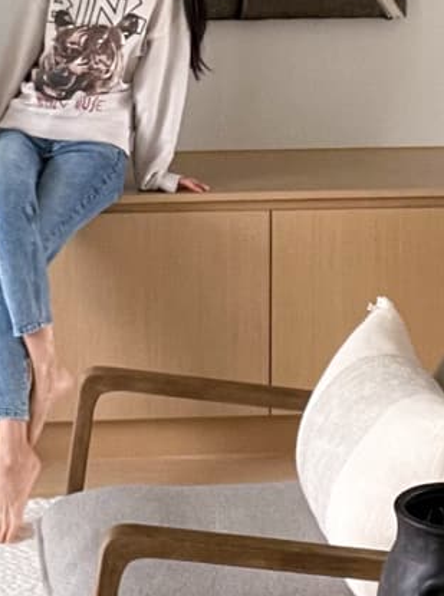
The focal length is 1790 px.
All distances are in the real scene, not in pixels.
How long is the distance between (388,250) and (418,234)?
78mm

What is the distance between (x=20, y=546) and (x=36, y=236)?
0.64 meters

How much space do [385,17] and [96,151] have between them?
1037mm

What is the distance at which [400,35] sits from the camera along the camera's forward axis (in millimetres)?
4646

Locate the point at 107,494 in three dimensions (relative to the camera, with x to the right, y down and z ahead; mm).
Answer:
(-165, 282, 2593)

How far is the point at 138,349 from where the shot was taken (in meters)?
4.05

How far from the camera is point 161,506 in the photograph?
2544mm

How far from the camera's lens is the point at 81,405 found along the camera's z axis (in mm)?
2687

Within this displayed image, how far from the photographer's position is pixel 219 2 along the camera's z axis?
4.51m

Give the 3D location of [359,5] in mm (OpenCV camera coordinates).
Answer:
(356, -755, 4572)

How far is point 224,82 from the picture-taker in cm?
460

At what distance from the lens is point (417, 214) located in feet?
13.4

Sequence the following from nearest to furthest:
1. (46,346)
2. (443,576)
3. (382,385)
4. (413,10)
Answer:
(443,576) < (382,385) < (46,346) < (413,10)

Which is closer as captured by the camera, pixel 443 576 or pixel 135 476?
pixel 443 576

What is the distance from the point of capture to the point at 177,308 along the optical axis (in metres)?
4.04

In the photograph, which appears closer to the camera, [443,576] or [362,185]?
[443,576]

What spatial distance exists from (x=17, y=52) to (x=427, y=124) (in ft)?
3.94

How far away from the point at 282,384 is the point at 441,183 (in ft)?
1.95

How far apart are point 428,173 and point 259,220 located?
49 centimetres

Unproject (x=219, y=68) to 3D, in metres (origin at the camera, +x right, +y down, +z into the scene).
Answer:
(-0.01, -0.59, 4.59)

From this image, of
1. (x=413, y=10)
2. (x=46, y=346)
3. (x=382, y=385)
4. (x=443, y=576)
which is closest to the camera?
(x=443, y=576)

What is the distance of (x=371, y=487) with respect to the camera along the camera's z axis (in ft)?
7.24

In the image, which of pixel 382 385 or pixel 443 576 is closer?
pixel 443 576
